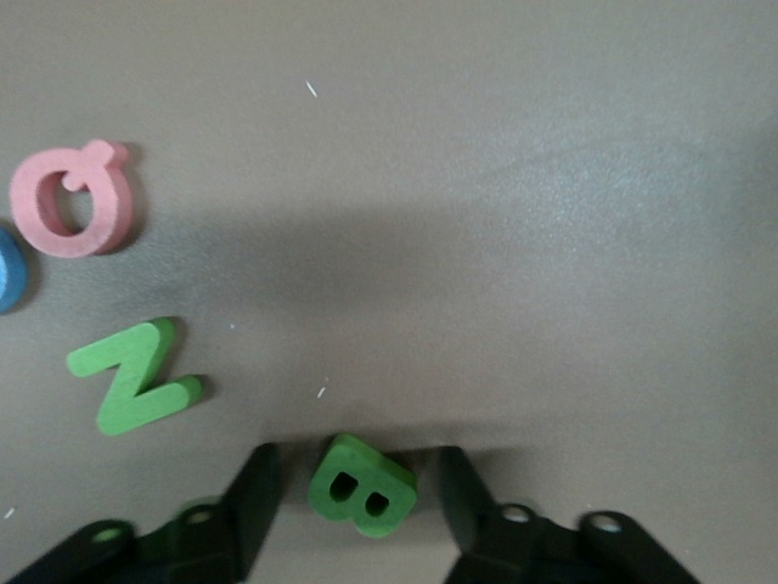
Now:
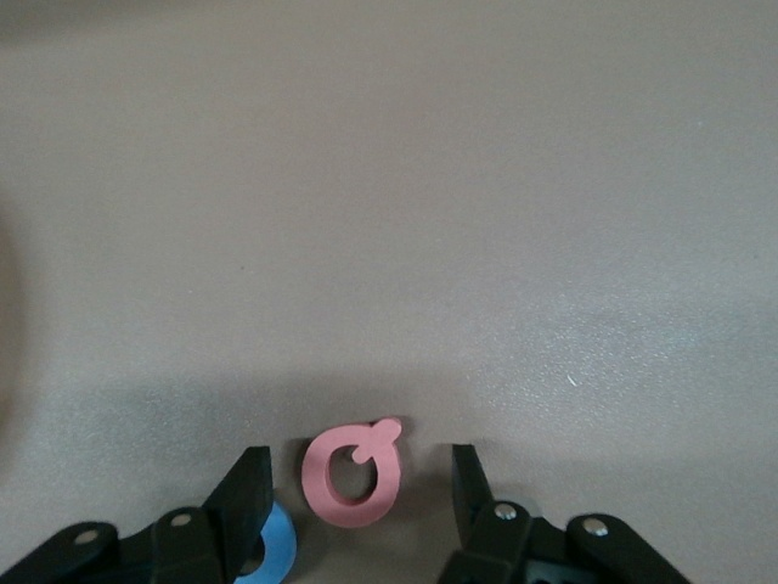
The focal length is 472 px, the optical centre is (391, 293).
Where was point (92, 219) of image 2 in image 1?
out of view
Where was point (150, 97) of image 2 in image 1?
out of view
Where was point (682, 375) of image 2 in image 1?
[447, 92]
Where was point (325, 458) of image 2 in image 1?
[32, 183]
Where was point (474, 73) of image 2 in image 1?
out of view
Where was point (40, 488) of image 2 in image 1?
out of view
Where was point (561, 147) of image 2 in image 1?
out of view
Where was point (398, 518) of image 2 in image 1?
[128, 253]
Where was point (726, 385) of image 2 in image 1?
[496, 104]
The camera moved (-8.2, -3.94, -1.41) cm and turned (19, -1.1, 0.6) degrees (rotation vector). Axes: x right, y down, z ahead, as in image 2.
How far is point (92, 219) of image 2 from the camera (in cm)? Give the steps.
Same point in image 1: out of view, so can't triangulate
Estimated depth ≈ 18.7 cm
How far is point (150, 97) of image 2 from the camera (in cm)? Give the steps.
Same point in image 1: out of view, so can't triangulate
Estimated depth ≈ 19.6 cm
